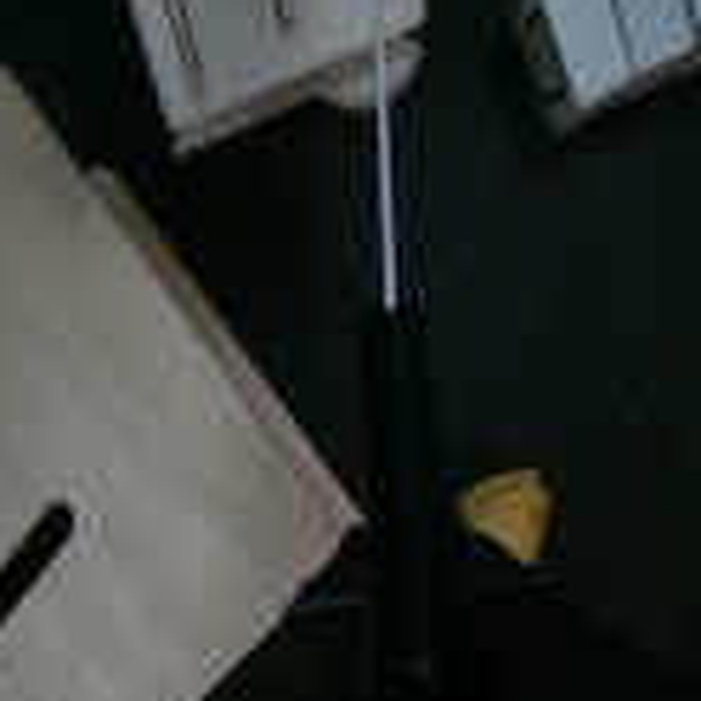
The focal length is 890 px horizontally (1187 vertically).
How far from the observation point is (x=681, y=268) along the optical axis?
33.1cm

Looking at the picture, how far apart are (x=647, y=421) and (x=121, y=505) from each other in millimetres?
202

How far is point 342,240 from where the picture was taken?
0.330 meters

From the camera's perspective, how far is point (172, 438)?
0.217m

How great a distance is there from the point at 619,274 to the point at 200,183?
0.157m

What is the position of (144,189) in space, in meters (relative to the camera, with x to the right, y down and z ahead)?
(-0.075, -0.044, 0.330)

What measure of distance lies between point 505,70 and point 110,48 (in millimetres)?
145

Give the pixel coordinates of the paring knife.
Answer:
[398,387]

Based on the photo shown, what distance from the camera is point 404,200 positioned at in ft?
1.087

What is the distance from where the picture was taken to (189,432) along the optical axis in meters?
0.217

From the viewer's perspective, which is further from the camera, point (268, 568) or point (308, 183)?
point (308, 183)

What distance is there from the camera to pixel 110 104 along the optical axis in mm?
331

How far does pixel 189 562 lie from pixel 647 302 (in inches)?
7.72

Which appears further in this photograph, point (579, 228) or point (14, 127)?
point (579, 228)

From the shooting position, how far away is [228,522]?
217 mm

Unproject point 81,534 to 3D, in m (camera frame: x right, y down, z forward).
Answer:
(-0.065, 0.034, 0.216)

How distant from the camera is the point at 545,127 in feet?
1.089
